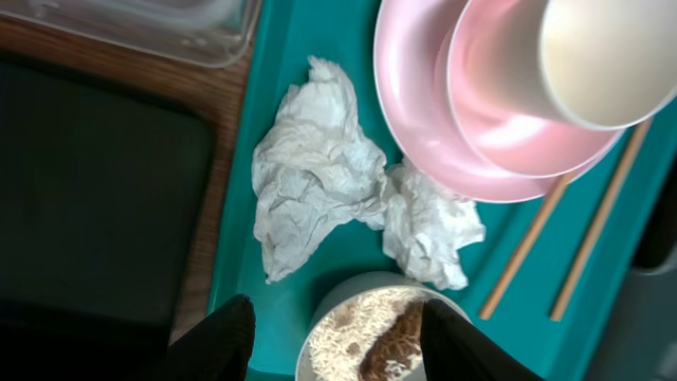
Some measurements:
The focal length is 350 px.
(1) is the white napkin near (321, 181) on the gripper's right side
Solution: No
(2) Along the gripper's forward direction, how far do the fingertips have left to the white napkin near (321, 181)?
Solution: Approximately 0.129 m
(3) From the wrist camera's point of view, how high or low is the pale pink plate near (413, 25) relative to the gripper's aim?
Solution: Up: 0.071 m
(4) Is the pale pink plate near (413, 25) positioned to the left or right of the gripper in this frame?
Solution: Right
